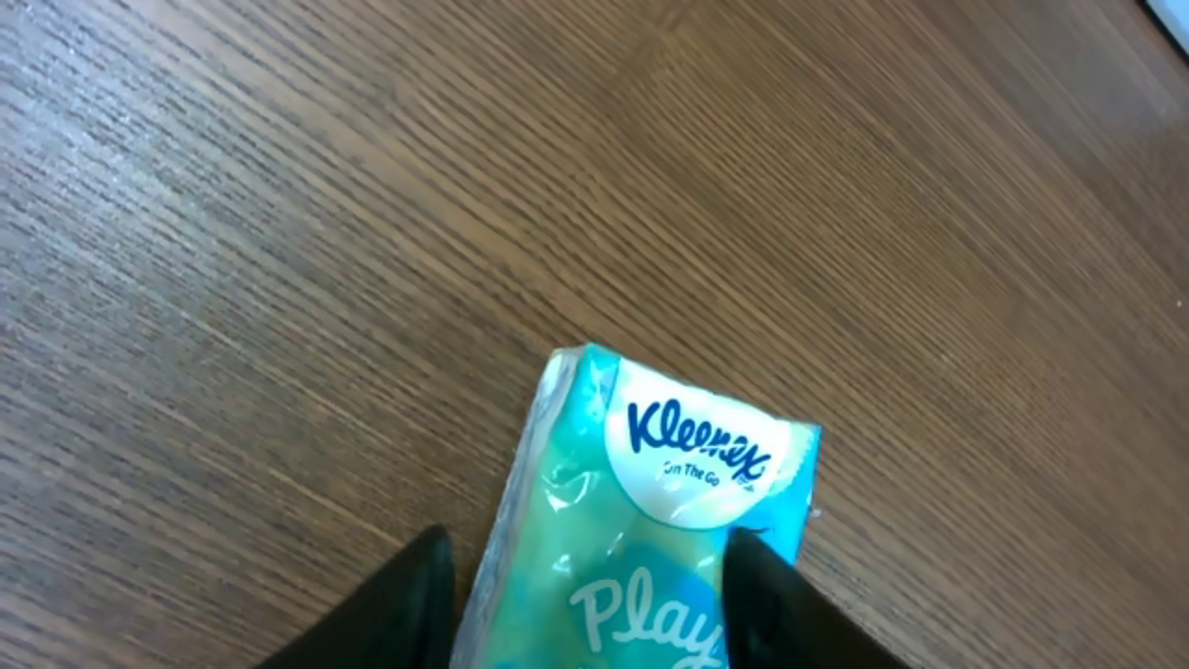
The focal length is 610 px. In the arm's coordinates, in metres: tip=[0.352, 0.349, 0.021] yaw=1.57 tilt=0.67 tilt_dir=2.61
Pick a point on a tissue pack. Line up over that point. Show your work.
Tissue pack: at (673, 461)
Where the gripper would land: (587, 554)
Gap right in the picture ≈ 0.013 m
Gap up in the picture ≈ 0.014 m
Picture right, in the arm's axes = (cos(yaw), sin(yaw)) = (cos(1.57), sin(1.57)) = (0.001, 1.000)
Picture up, in the arm's axes = (-sin(yaw), cos(yaw)) = (-1.000, 0.001)
Move = gap right × picture right + gap up × picture up = 0.013 × (0.001, 1.000) + 0.014 × (-1.000, 0.001) = (-0.014, 0.013) m
Target = tip + move = (0.352, 0.349) + (-0.014, 0.013) = (0.338, 0.362) m
Distance to move = √((-0.014)² + 0.013²) = 0.019 m
Already lined up (within 0.02 m)? 0.019 < 0.02, so yes
